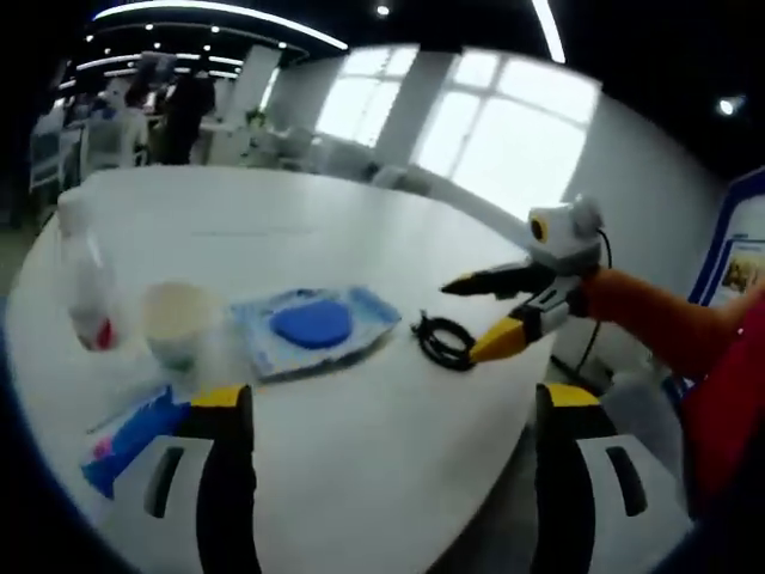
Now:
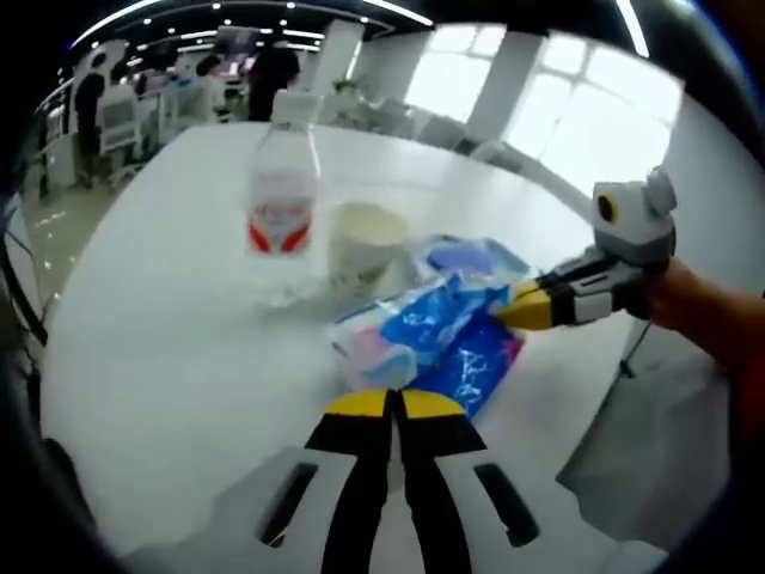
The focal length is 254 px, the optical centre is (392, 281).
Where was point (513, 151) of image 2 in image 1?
[421, 171]
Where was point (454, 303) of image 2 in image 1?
hidden
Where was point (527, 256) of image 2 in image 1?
[411, 297]
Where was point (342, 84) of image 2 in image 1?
[253, 115]
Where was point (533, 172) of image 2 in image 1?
[443, 192]
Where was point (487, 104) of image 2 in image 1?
[395, 126]
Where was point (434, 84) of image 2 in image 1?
[344, 109]
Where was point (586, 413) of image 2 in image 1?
[484, 474]
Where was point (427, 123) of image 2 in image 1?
[334, 150]
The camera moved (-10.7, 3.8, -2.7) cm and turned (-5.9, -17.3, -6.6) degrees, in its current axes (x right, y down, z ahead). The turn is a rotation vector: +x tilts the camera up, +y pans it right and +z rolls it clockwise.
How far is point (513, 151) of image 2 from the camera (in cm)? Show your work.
Match in image 1: (421, 171)
Lens distortion: too large to triangulate
Estimated depth ≈ 239.9 cm
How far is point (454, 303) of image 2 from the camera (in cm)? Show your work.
Match in image 1: hidden, so can't triangulate
Estimated depth ≈ 18.2 cm
